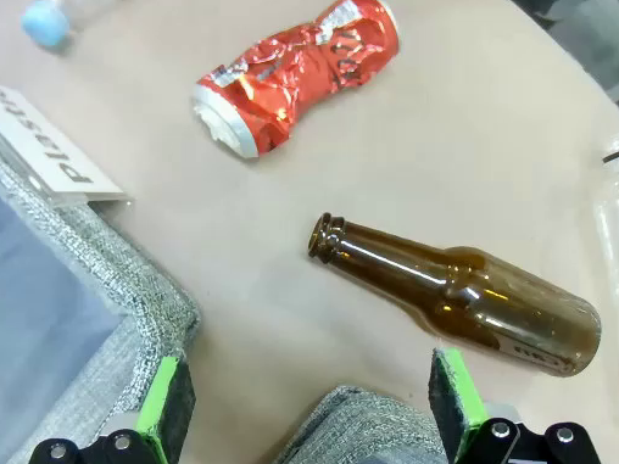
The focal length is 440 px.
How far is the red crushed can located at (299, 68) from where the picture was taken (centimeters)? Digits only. 23.5
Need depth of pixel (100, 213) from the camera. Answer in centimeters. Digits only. 23.8
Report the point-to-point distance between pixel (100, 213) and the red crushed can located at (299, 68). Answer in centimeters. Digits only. 14.2
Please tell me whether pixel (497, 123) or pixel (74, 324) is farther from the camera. pixel (497, 123)
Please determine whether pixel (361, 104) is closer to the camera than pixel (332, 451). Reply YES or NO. NO
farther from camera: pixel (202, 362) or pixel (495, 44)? pixel (495, 44)
